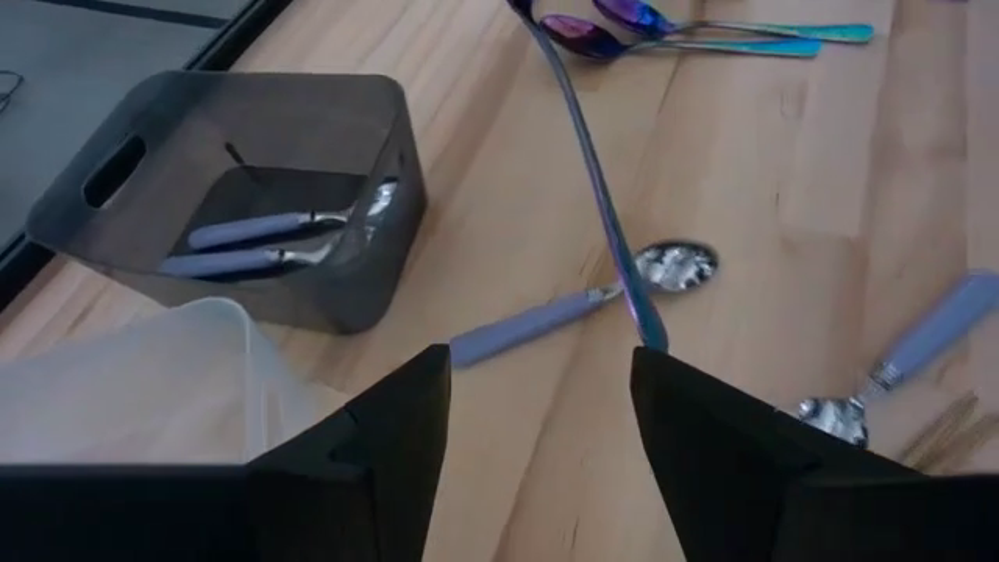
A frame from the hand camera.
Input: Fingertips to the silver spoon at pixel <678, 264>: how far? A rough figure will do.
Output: 204 mm
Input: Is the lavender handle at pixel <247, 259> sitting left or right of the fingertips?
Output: left
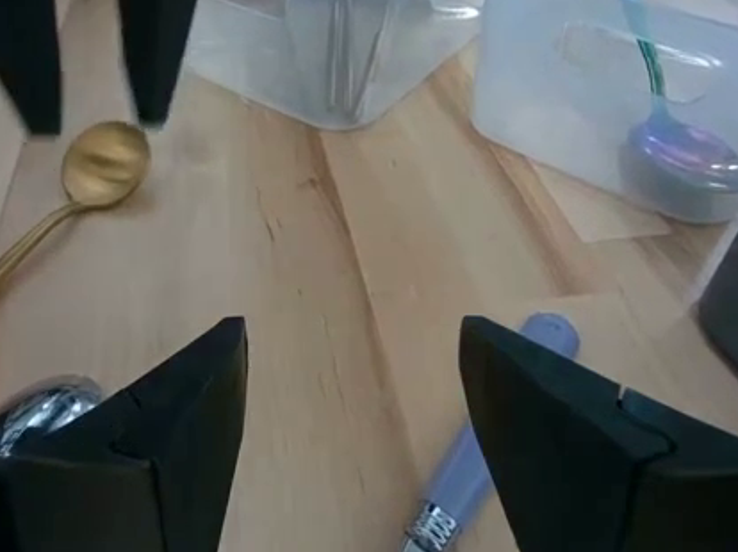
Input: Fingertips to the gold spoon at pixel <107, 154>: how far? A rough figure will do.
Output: 161 mm
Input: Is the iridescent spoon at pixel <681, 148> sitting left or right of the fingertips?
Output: right
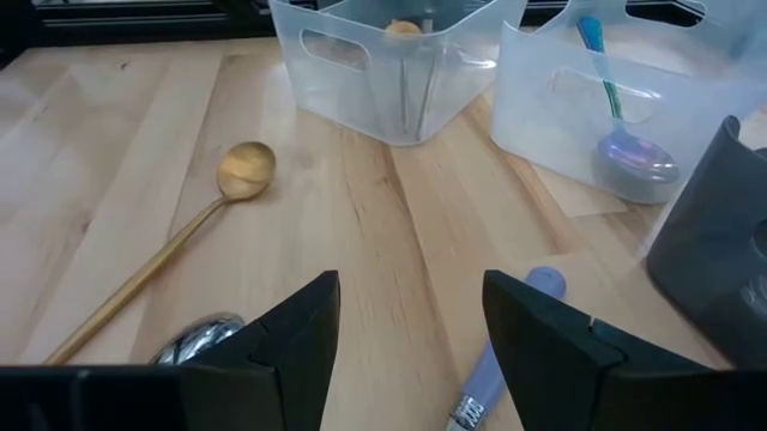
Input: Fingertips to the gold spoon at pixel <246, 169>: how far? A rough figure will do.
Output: 161 mm
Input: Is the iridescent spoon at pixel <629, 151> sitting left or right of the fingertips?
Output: right
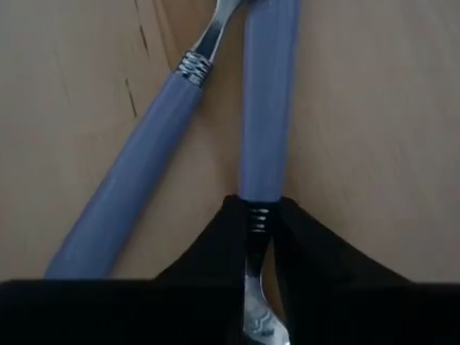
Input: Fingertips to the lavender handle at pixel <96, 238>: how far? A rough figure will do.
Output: 50 mm
